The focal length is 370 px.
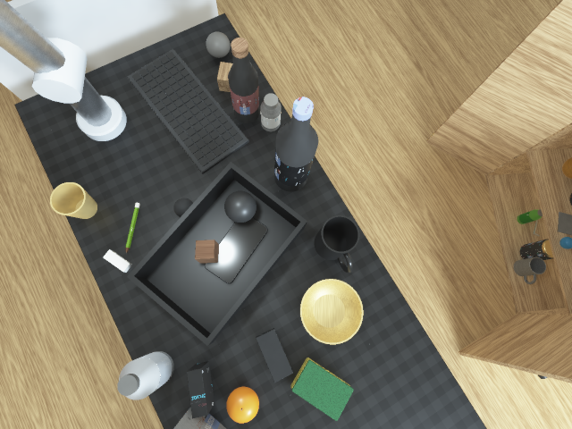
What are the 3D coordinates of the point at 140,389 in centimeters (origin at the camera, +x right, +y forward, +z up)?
(-23.3, 59.1, -28.0)

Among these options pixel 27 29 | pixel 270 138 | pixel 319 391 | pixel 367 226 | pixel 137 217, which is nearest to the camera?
pixel 27 29

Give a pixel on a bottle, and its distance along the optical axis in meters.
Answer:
(243, 83), 0.717 meters

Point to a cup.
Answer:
(72, 200)

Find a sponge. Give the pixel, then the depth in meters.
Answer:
[322,389], 0.694 meters

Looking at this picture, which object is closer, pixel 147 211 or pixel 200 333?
pixel 200 333

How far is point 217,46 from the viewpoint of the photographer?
85.3 cm

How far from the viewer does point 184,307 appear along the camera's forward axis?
754 mm

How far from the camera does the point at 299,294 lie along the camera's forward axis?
0.775 meters

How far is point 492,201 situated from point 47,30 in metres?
1.677

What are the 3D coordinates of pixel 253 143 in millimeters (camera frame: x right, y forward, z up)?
(-75, 852, 164)

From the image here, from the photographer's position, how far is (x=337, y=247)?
79.9 centimetres

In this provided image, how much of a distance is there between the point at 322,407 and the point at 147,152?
0.645 metres

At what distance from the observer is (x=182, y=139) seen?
0.827m

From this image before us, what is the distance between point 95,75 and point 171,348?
651mm

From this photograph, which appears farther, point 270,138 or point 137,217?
point 270,138

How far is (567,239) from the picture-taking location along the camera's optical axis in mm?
1268

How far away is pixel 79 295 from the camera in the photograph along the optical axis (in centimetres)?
144.5

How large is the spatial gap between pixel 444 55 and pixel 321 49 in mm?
604

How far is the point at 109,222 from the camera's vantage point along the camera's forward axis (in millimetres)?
792
